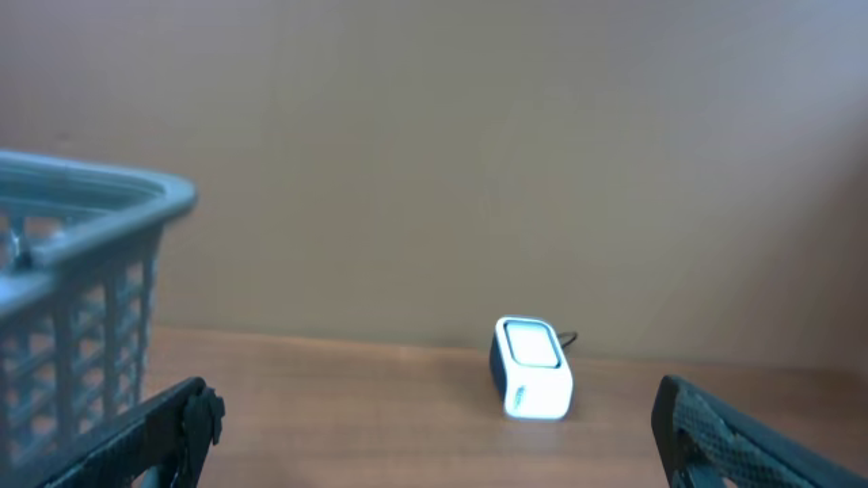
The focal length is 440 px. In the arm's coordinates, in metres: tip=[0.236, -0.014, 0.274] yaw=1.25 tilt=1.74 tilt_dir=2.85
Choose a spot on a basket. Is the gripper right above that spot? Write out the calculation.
Basket: pixel (76, 357)
Going straight down, the gripper lands: below the image
Offset right in the image ≈ -0.166 m
Offset up in the image ≈ 0.109 m
Image right, in the arm's axes = (cos(yaw), sin(yaw)) = (cos(1.25), sin(1.25)) = (0.315, 0.949)
Image up, in the arm's axes = (-sin(yaw), cos(yaw)) = (-0.949, 0.315)
Move = offset right * image right + offset up * image up = -0.166 * (0.315, 0.949) + 0.109 * (-0.949, 0.315) = (-0.156, -0.123) m
Goal = tip + move = (0.236, -0.014) + (-0.156, -0.123) = (0.080, -0.137) m
Distance to move = sqrt((-0.156)^2 + (-0.123)^2) = 0.199 m
Lined up (within 0.02 m)? 0.199 >= 0.02, so no
